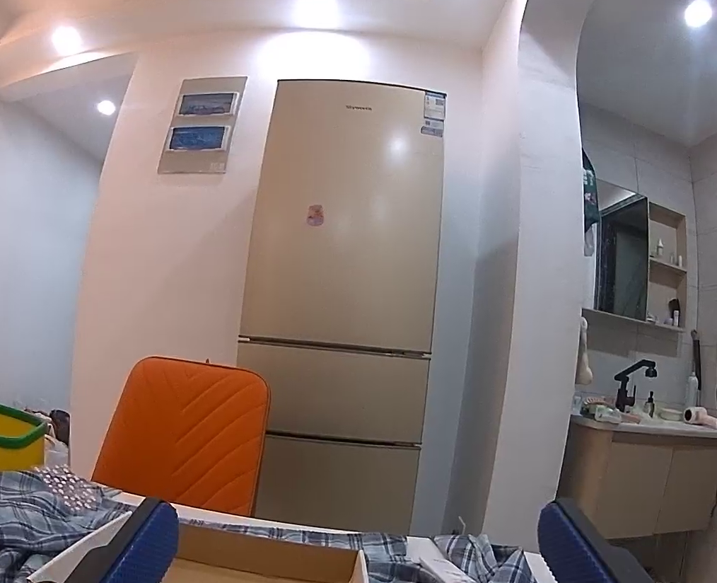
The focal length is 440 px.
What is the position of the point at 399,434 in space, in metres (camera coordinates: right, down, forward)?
(0.110, 0.382, 1.119)

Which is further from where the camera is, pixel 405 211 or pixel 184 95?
pixel 184 95

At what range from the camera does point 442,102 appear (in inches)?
49.62

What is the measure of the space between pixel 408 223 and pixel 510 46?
3.140 feet

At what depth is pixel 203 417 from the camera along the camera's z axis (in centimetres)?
70.3

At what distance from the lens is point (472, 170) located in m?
1.782

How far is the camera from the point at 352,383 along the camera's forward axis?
1.133 m

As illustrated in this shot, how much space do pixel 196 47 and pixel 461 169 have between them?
143.3 centimetres

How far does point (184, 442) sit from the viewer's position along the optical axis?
0.693 m

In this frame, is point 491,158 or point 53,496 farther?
point 491,158

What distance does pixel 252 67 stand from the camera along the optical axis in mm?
1827

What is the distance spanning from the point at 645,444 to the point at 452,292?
938 millimetres

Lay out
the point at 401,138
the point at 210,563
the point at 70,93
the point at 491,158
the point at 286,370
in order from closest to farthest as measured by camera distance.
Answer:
the point at 210,563, the point at 286,370, the point at 401,138, the point at 491,158, the point at 70,93

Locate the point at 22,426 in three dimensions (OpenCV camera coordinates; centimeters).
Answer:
(-46.7, 16.0, 44.7)

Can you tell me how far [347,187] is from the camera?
1.209 m

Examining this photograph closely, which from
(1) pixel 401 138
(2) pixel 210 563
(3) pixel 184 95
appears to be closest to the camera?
(2) pixel 210 563

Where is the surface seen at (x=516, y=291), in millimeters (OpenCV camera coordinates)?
(476, -13, 1258)

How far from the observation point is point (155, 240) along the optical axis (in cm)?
170.6

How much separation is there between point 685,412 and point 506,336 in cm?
103.1

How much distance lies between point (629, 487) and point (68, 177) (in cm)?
399.0

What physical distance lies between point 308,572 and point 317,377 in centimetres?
78.8

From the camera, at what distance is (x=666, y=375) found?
165.0 centimetres

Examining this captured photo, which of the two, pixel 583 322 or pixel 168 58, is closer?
pixel 583 322
